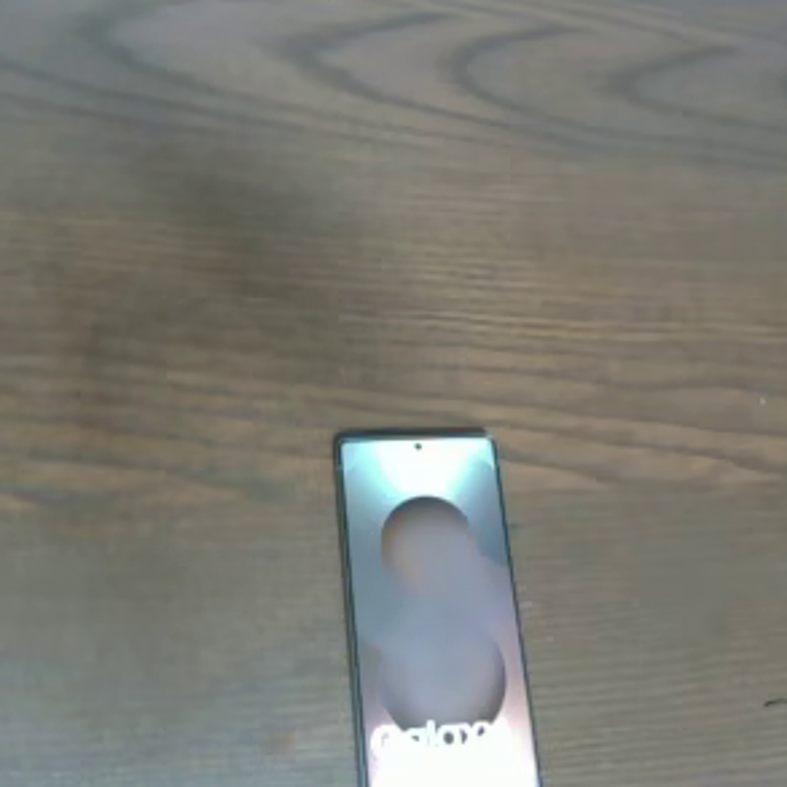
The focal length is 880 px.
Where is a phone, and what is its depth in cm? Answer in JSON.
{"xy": [449, 766], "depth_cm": 35.9}
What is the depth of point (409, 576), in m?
0.383
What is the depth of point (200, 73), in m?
0.458
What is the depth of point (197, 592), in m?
0.366
